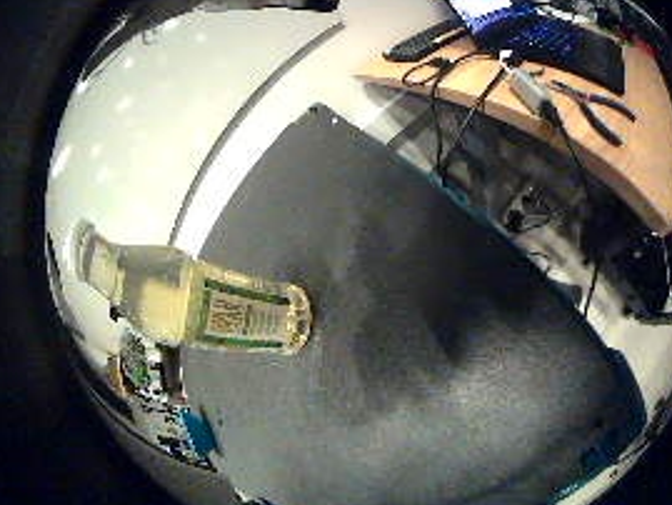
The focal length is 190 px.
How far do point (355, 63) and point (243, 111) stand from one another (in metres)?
0.389

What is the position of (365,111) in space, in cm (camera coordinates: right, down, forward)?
(8.5, -49.0, 55.1)

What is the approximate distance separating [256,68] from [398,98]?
0.497 m

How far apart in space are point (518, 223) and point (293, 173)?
882mm

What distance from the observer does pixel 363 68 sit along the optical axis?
392 mm

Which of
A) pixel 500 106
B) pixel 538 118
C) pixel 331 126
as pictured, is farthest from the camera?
pixel 331 126

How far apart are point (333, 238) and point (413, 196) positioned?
0.092 m

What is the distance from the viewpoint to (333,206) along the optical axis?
21.9cm

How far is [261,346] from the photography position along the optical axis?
0.496ft

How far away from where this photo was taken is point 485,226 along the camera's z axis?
103 mm

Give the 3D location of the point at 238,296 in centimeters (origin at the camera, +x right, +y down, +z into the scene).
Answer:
(-7.3, 3.3, 13.7)

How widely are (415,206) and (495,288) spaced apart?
0.294 feet

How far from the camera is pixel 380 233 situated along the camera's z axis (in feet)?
0.535

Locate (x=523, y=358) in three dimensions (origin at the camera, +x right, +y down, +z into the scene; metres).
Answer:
(0.101, 0.068, 0.068)

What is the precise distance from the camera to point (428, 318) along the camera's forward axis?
11.6 centimetres

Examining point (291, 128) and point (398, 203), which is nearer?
point (398, 203)

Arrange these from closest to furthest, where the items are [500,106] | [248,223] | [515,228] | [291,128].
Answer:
[500,106] → [248,223] → [291,128] → [515,228]

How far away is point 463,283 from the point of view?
0.344 ft

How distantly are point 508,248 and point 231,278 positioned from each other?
195 millimetres

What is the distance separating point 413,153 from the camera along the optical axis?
0.753 meters

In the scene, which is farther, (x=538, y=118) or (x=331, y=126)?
(x=331, y=126)

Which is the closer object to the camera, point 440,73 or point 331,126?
point 440,73

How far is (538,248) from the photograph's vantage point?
0.528 meters
